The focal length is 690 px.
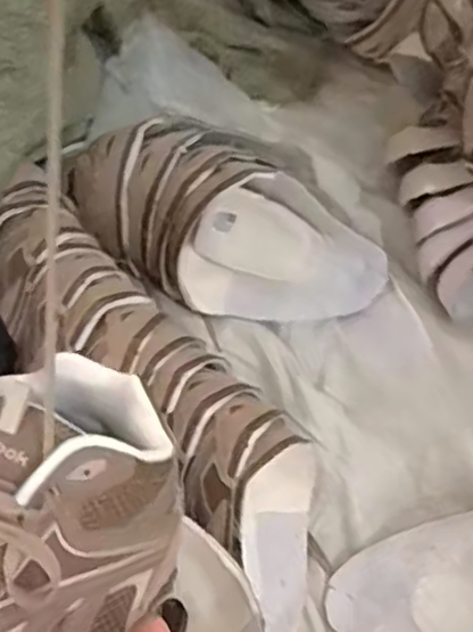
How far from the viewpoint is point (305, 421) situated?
0.683m

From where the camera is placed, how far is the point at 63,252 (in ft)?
2.038

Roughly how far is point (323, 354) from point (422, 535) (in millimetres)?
209

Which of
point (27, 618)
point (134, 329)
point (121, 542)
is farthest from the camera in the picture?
point (134, 329)

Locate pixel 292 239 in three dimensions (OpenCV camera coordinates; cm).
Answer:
(6.1, -8.2, 76.3)

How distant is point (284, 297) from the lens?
30.87 inches

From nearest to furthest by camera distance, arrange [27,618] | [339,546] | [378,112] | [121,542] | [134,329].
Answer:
[27,618] < [121,542] < [134,329] < [339,546] < [378,112]

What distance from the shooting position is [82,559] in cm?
28.9

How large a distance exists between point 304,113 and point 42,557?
789 mm

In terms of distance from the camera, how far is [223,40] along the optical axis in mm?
936

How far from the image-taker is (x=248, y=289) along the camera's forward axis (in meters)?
0.783

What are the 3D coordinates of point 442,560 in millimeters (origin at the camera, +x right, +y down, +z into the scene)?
(190, 226, 644)

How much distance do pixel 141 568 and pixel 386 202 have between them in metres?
0.603

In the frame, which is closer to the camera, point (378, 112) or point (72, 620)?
point (72, 620)

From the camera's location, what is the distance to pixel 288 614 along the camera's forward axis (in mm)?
636

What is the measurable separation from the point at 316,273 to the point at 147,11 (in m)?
0.390

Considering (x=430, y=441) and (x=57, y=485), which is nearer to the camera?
(x=57, y=485)

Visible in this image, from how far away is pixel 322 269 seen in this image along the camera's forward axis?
0.773 metres

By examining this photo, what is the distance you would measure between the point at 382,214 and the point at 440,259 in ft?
0.323

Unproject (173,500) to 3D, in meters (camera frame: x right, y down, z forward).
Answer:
(-0.031, 0.090, 0.335)

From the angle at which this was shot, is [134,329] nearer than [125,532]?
No

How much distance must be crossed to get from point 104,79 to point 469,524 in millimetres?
639

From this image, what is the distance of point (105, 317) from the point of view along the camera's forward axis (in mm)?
600
